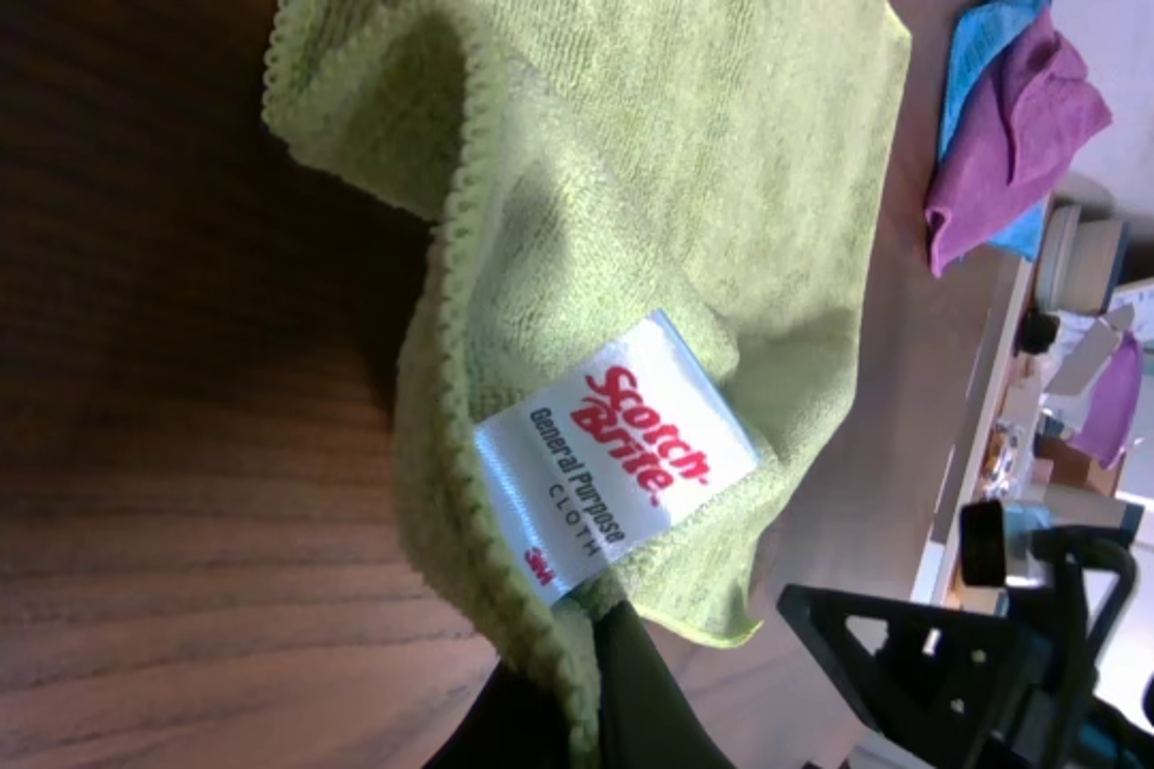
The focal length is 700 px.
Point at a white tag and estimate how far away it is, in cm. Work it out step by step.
Position in the image: (620, 447)
Edge pixels: (556, 380), (655, 535)
Span in the image = sqrt((655 - 556)^2 + (535 - 380)^2) = 184 px
Actual span ≈ 2.7 cm
Distance = focal length * actual span / span in the image = 700 * 2.7 / 184 = 10.3 cm
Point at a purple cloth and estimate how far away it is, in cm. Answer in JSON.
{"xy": [1037, 114], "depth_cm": 46.4}
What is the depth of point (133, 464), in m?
0.10
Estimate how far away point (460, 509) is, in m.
0.07
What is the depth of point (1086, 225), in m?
1.17
